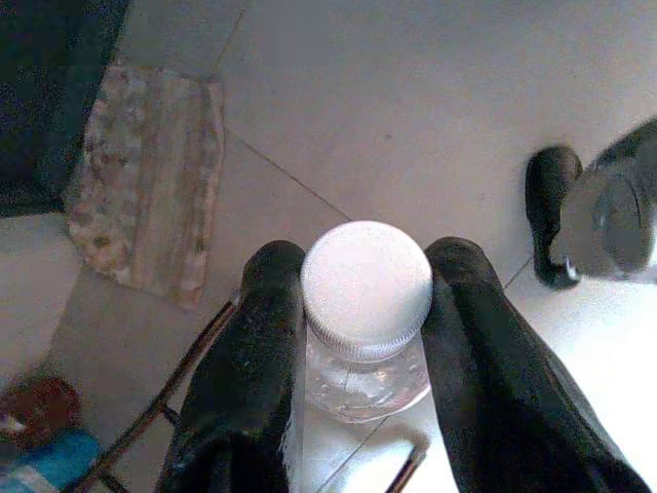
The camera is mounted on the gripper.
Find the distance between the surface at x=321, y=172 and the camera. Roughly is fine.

Close to 67 centimeters.

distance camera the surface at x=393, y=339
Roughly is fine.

The depth is 8 centimeters.

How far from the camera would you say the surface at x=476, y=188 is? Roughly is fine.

The depth is 60 centimeters.

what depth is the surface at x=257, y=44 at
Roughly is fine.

66 centimeters, roughly.

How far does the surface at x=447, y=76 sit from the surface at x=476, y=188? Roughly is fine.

It comes to 16 centimeters.

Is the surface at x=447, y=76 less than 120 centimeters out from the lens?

yes

